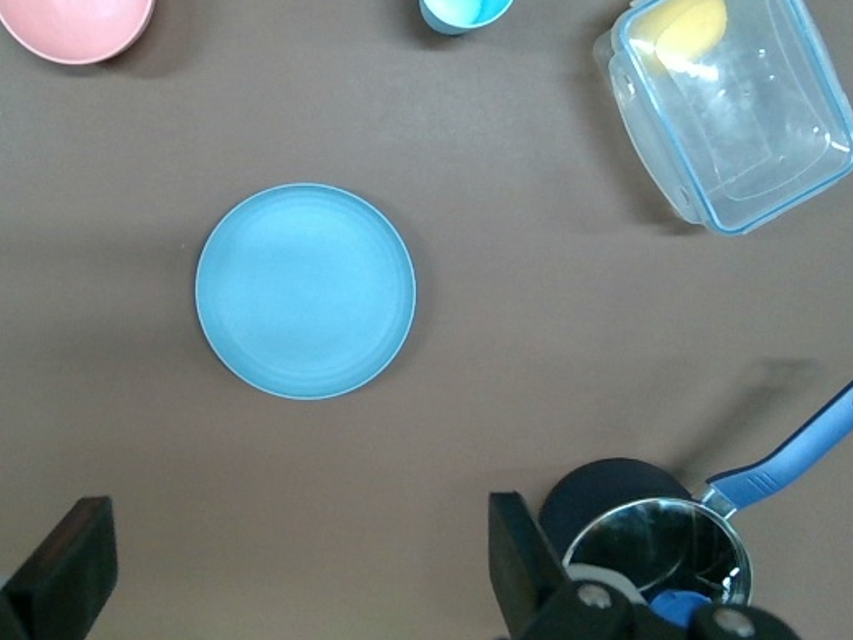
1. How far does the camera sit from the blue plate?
599 millimetres
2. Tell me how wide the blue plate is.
204 millimetres
